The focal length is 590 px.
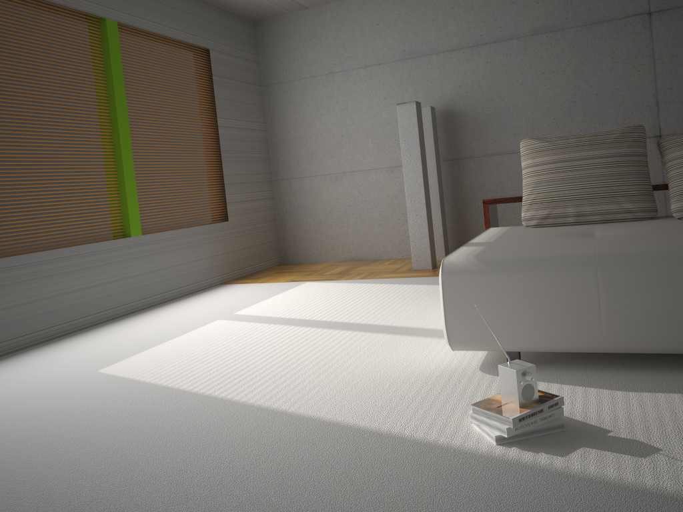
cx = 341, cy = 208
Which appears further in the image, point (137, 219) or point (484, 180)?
point (484, 180)

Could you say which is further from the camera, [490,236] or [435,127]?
[435,127]

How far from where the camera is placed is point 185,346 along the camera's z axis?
12.4 feet

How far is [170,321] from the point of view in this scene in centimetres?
466

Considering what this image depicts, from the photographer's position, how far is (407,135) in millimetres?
5896

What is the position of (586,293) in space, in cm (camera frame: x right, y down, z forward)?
(104, 36, 251)

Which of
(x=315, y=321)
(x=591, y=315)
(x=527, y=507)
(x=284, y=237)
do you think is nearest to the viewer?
(x=527, y=507)

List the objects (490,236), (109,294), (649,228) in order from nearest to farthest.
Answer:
(649,228) < (490,236) < (109,294)

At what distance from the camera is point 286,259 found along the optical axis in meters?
7.62

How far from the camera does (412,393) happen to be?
2.52m

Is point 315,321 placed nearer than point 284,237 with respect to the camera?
Yes

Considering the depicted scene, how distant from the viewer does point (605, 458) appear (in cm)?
180

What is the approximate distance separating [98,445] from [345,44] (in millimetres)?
5684

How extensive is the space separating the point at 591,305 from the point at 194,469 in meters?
1.71

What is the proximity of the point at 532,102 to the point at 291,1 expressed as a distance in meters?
2.99

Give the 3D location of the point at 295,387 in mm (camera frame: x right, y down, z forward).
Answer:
(-217, 835, 2761)

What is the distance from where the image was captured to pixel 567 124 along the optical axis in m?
6.19

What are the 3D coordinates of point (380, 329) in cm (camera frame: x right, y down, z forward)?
(24, 75, 370)

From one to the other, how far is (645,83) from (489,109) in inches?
60.3

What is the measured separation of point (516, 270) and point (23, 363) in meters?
3.13

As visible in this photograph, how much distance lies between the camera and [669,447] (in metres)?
1.82

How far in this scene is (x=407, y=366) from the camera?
114 inches

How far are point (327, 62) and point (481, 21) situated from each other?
1886 mm
